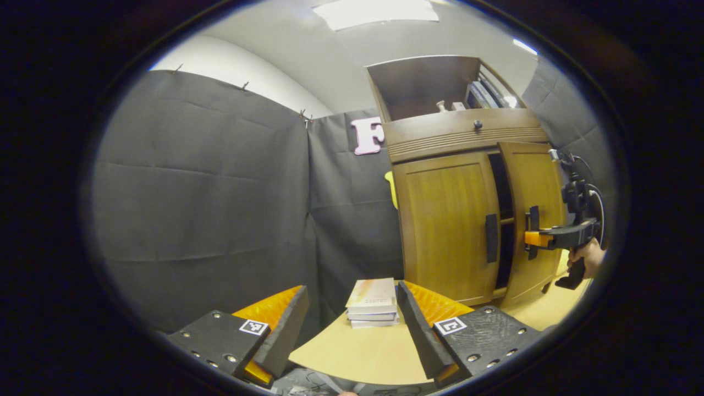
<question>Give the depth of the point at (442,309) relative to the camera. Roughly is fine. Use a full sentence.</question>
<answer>The z-distance from the camera to the point at (442,309) is 7 centimetres.</answer>
